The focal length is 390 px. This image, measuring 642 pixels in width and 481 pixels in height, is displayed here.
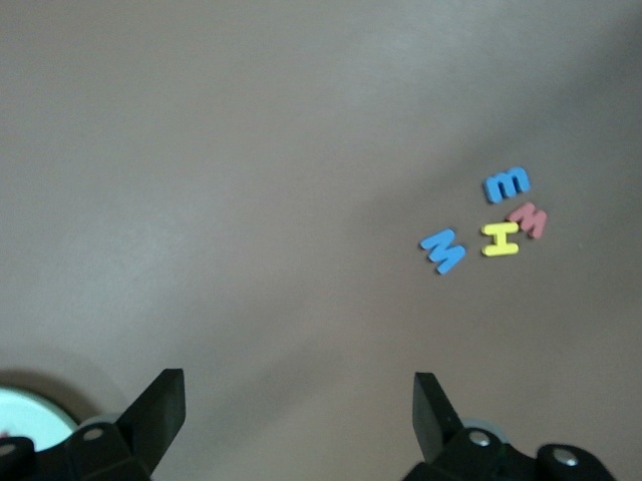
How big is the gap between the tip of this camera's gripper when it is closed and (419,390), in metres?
0.052

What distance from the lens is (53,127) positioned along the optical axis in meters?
0.351

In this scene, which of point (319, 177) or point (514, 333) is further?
point (514, 333)

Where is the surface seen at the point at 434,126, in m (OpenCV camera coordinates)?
(0.101, -0.108, 0.353)

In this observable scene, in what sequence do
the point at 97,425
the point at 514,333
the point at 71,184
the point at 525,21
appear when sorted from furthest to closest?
the point at 514,333 → the point at 71,184 → the point at 525,21 → the point at 97,425

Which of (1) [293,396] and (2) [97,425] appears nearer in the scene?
(2) [97,425]

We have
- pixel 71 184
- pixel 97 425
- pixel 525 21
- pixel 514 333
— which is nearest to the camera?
pixel 97 425

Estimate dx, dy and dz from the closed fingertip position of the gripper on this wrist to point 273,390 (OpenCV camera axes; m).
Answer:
(-0.042, 0.088, 0.235)

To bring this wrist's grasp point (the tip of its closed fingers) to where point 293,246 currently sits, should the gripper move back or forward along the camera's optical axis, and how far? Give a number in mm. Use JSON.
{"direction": "forward", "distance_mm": 208}

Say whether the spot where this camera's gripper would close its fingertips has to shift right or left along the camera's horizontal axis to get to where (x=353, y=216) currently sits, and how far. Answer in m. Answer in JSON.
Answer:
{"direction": "right", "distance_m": 0.038}

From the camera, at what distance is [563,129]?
35.5cm

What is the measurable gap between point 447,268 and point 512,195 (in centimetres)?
8.9

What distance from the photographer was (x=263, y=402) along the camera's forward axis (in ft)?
1.317

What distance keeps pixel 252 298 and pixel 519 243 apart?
0.264m

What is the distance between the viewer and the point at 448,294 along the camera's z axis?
382 mm

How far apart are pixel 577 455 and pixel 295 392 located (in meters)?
0.334

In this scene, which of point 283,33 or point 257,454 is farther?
point 257,454

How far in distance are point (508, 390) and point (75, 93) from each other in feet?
1.662

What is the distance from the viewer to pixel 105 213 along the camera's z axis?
1.199 ft

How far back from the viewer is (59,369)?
394 millimetres

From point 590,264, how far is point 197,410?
42.3cm

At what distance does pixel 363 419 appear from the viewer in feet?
1.330

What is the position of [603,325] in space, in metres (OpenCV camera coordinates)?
(0.282, 0.081, 0.389)

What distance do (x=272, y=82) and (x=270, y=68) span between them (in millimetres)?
12

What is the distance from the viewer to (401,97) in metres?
0.349

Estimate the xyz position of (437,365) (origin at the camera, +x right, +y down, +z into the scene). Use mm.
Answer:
(116, 123, 395)

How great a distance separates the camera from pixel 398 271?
0.378 meters
